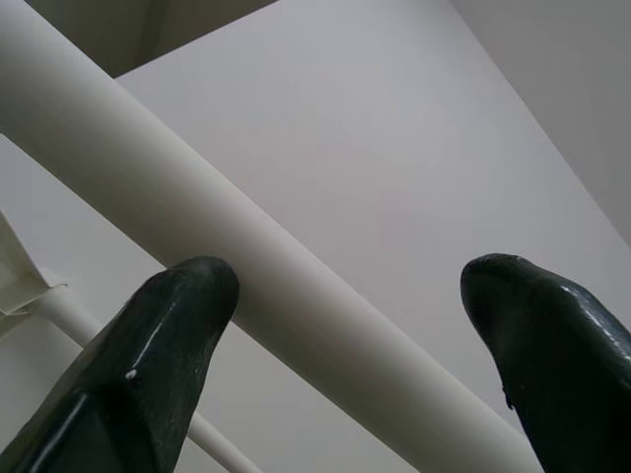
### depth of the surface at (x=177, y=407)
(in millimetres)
The depth is 68 millimetres.

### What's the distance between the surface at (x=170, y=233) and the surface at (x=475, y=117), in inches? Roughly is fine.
Just about 33 inches.

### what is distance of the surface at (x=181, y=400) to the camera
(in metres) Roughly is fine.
I'd say 0.07 metres.

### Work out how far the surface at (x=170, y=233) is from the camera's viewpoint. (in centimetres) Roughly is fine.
That's 9 centimetres.

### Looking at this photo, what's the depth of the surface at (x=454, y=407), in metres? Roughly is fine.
About 0.10 metres.

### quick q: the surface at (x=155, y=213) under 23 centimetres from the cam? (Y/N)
Y.

